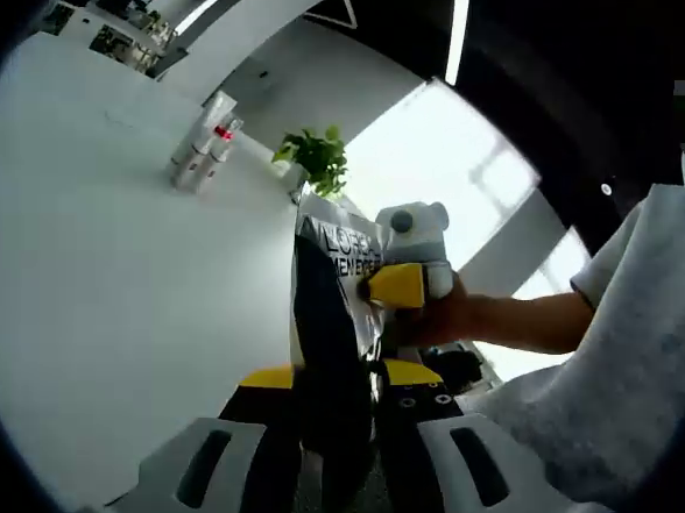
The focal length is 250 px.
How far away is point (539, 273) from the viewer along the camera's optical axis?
82.01 inches

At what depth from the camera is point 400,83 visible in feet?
7.569

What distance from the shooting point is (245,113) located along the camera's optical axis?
8.614 ft

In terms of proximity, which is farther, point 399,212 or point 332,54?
point 332,54

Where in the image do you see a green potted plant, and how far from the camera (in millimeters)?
[315, 159], 1064 millimeters

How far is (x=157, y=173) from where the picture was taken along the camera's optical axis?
337mm

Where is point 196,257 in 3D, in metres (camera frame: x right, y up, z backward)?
(-0.207, -0.003, -0.307)

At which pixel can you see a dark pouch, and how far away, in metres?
[329, 355], 0.088 metres

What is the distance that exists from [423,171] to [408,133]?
471 millimetres

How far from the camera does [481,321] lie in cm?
24.5

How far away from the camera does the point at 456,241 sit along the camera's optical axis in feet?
7.650

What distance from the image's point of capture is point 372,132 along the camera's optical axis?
2450 millimetres

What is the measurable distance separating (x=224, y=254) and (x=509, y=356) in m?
2.884

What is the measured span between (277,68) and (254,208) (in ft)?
10.199

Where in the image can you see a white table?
(118, 262)

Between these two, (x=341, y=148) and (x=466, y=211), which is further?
(x=466, y=211)

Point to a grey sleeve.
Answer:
(620, 256)

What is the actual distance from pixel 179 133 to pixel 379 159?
221.9 cm

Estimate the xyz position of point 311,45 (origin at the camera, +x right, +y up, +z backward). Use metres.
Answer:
(-0.422, 2.854, -2.428)

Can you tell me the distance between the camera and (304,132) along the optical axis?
1.067 m

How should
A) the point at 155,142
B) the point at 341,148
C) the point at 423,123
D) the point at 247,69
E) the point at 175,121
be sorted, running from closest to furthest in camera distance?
the point at 155,142 < the point at 175,121 < the point at 341,148 < the point at 423,123 < the point at 247,69
